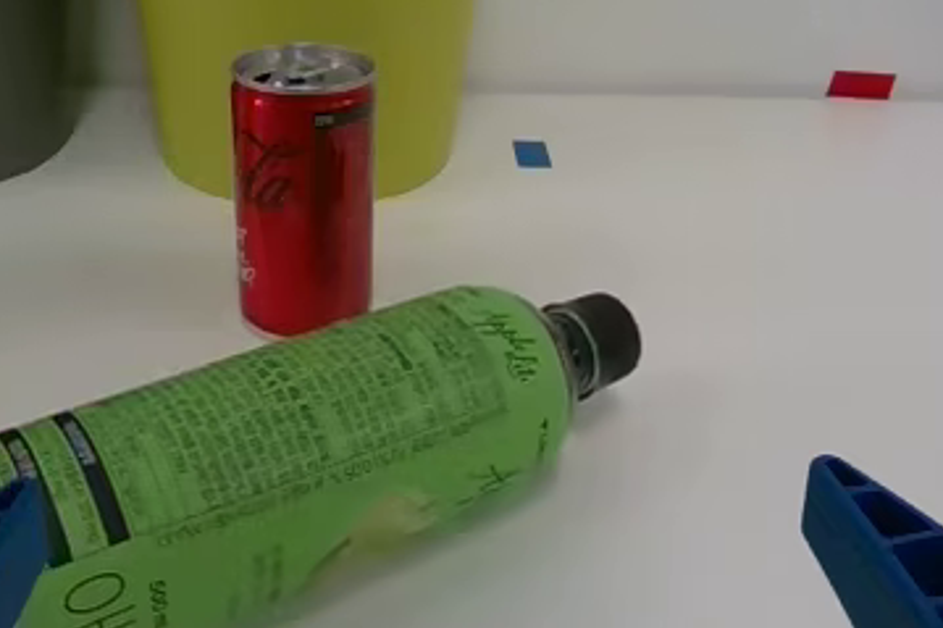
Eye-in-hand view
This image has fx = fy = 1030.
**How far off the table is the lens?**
22.1 centimeters.

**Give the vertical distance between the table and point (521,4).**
5.6 centimeters.

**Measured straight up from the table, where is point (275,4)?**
10.2 centimeters.

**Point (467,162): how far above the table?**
0.0 centimeters.

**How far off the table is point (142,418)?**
6.3 centimeters.

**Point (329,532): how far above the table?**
3.3 centimeters.

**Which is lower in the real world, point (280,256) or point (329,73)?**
Point (280,256).

